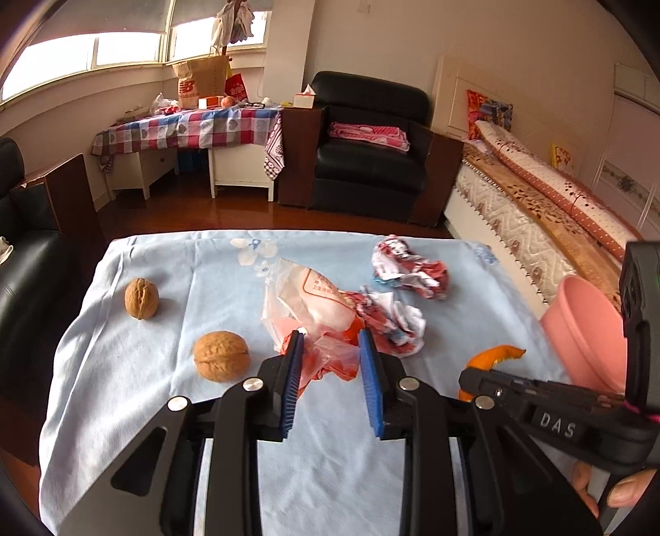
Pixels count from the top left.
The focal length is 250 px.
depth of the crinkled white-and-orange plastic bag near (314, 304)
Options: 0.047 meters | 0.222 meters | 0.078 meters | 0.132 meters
0.132 meters
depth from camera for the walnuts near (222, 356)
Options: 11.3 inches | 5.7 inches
5.7 inches
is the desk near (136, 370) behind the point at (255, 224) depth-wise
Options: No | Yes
No
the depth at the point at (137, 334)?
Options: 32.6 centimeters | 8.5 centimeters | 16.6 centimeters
16.6 centimeters
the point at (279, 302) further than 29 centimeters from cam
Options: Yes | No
No
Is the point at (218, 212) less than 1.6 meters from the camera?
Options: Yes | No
Yes
